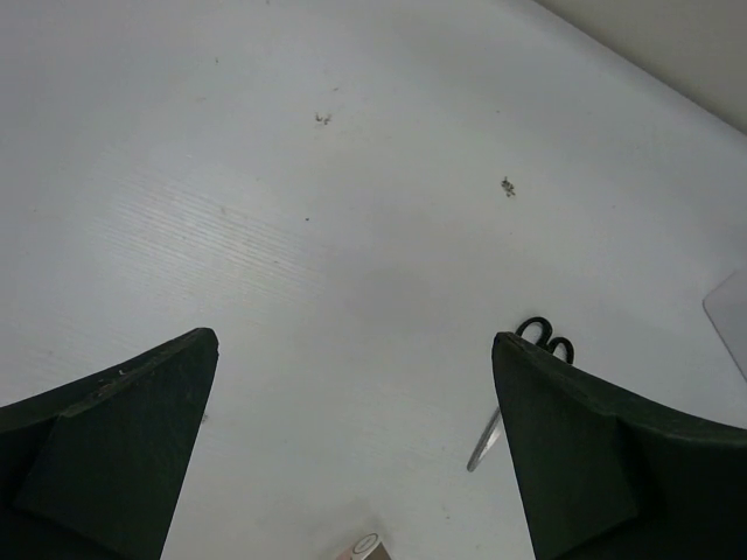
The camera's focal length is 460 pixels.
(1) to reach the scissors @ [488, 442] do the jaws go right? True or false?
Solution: true
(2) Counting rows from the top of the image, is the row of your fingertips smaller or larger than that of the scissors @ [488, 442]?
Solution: smaller
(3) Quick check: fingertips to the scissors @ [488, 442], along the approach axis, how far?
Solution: about 6.4 centimeters
